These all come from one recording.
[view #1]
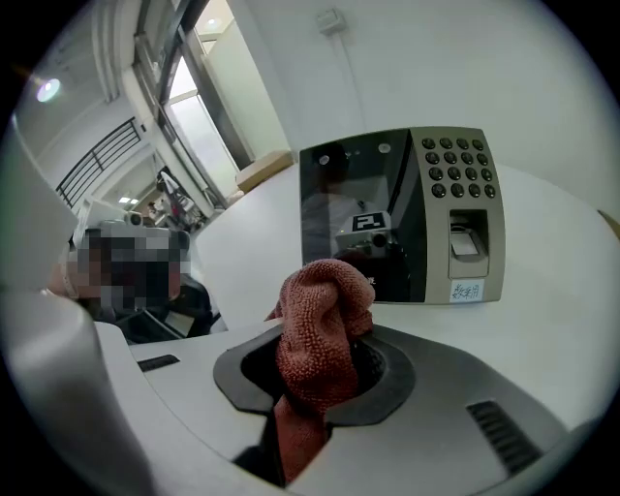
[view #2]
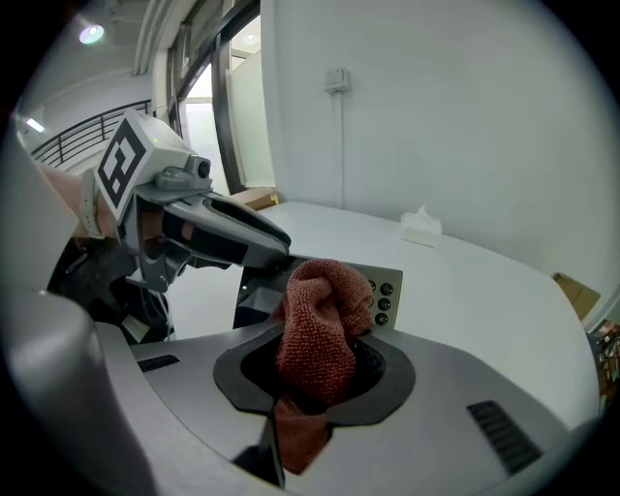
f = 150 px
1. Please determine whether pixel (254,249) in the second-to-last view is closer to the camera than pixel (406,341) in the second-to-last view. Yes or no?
No.
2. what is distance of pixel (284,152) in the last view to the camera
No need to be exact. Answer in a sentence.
The camera is 25 in from pixel (284,152) in the last view.
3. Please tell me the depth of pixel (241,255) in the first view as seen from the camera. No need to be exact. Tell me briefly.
10 in, roughly.
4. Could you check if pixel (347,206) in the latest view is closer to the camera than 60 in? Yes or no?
Yes.
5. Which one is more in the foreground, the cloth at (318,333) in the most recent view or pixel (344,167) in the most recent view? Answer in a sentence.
That would be the cloth at (318,333) in the most recent view.
